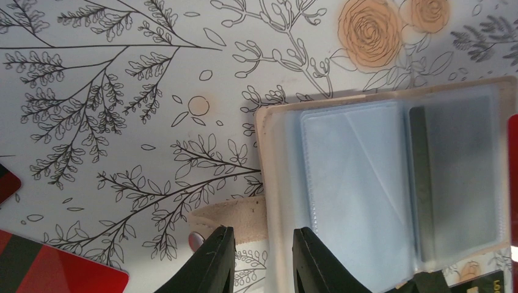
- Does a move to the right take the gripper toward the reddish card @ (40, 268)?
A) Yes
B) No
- B)
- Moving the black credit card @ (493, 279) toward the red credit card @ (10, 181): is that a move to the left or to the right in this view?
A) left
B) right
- A)
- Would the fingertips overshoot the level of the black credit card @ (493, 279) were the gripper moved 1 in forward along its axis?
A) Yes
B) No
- B)
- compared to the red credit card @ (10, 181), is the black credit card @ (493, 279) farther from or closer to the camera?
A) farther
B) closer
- A)
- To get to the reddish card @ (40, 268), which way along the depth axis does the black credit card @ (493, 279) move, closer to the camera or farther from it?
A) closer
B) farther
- A)
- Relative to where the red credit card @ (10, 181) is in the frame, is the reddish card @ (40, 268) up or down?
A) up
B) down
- B)
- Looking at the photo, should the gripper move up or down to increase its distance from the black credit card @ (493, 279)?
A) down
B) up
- B)
